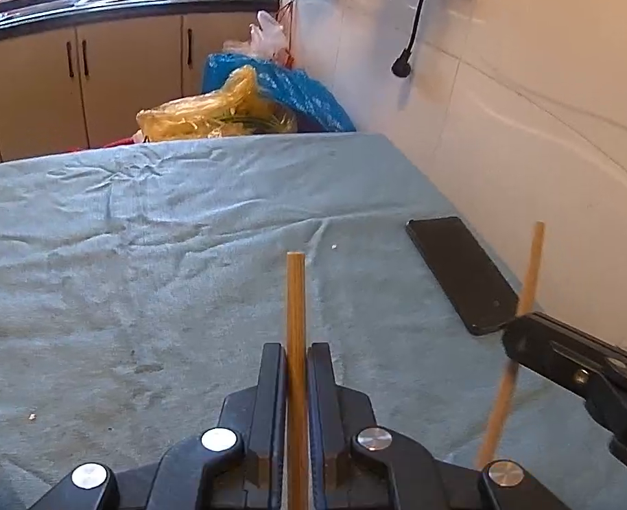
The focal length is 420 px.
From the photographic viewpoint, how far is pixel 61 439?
23.5cm

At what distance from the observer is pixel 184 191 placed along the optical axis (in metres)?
0.473

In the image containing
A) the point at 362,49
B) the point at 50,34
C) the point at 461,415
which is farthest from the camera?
the point at 50,34

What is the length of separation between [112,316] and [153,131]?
620mm

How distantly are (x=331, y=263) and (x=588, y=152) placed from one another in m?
0.342

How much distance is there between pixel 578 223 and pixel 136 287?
1.659 feet

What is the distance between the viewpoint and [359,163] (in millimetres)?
579

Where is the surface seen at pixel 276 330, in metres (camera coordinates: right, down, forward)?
(-0.030, 0.063, 0.345)

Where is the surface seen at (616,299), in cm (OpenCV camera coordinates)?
(36.3, 5.5, 40.8)

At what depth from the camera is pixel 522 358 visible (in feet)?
0.480

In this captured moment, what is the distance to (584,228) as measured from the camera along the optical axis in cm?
44.6

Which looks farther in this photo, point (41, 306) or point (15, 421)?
point (41, 306)

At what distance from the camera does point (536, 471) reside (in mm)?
264

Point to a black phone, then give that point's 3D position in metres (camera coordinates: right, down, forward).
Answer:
(462,274), at (0.157, 0.021, 0.423)

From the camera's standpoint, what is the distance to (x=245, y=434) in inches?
3.31

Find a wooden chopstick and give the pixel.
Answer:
(296,295)

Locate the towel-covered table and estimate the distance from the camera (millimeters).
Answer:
(109,281), 352 millimeters

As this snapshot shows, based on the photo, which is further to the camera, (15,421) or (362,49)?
(362,49)

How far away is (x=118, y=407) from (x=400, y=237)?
1.102 feet

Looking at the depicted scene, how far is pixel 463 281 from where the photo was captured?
0.416 meters
